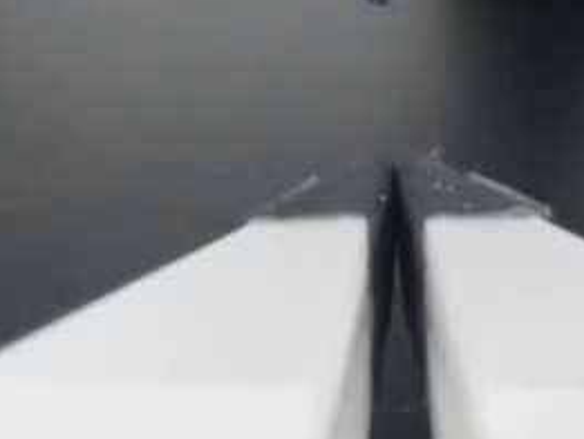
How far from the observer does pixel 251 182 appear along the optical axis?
0.476m

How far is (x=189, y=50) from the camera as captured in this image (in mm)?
529

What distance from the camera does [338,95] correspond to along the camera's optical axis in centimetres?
50.9

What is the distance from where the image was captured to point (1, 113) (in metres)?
0.504

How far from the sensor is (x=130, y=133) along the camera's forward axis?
19.50 inches

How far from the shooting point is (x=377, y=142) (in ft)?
1.608

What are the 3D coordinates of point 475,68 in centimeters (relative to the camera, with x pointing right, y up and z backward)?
(6.7, 5.5, -52.0)

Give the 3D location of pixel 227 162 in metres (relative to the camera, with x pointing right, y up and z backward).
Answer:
(-0.022, 0.019, -0.483)

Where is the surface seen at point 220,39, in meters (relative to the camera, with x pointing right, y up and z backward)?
(-0.027, 0.067, -0.535)

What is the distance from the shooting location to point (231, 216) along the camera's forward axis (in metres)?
0.464

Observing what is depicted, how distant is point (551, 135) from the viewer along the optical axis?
0.491 meters

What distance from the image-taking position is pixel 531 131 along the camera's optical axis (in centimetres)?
49.3
